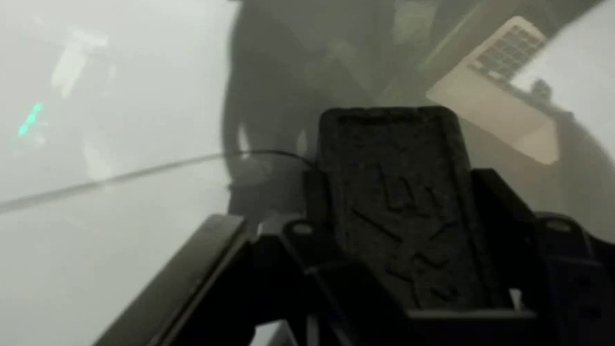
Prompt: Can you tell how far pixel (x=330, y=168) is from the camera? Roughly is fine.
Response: 16 centimeters.

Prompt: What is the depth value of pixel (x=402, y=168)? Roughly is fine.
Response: Close to 16 centimeters.

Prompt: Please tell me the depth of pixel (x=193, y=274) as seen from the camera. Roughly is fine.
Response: It's roughly 10 centimeters from the lens.

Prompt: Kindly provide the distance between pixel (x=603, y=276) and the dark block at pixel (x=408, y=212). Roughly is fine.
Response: Somewhere around 6 centimeters.

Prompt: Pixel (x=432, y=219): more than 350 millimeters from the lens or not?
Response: Nope.

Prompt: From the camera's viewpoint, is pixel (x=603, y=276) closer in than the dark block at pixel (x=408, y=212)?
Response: Yep.

